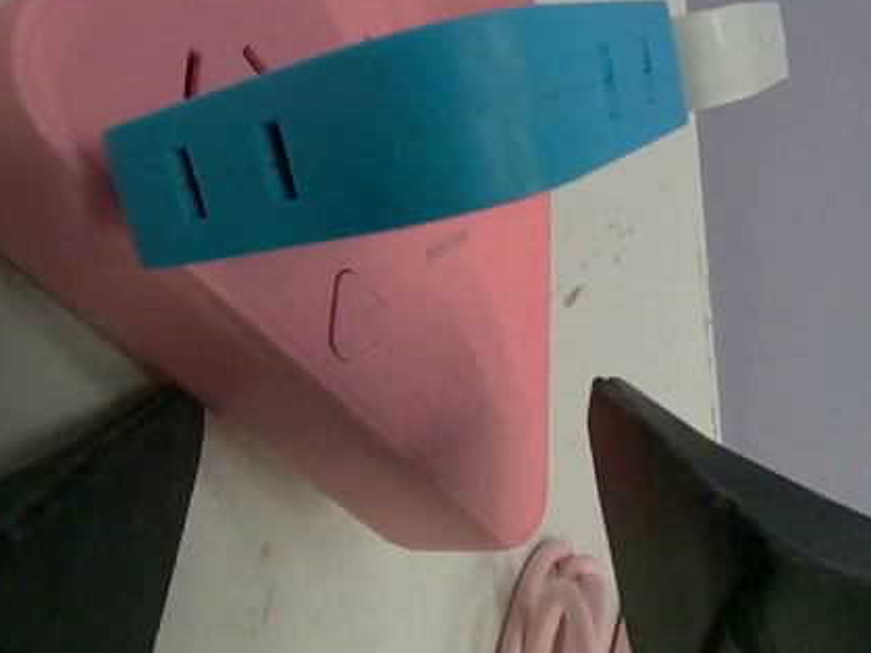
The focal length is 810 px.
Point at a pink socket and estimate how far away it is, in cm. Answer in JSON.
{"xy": [387, 362], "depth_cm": 13.2}
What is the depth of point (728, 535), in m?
0.086
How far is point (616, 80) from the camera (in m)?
0.077
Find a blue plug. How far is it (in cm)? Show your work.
Pixel: (387, 144)
Endpoints: (428, 25), (475, 210)
Apparent size = sqrt((475 - 428)^2 + (210 - 25)^2) = 191 px
Real size ≈ 1.5 cm
Depth = focal length * real size / apparent size = 810 * 1.5 / 191 = 6.4 cm
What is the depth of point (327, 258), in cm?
12.2
